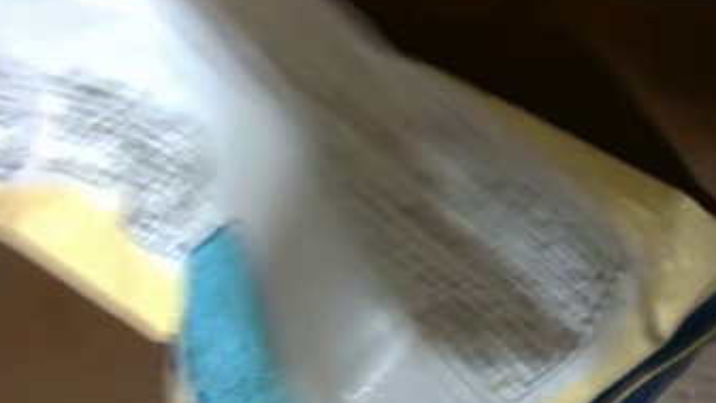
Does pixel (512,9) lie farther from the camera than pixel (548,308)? Yep
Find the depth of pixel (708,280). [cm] About 12.4 centimeters
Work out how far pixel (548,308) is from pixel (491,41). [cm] About 6.0 centimeters
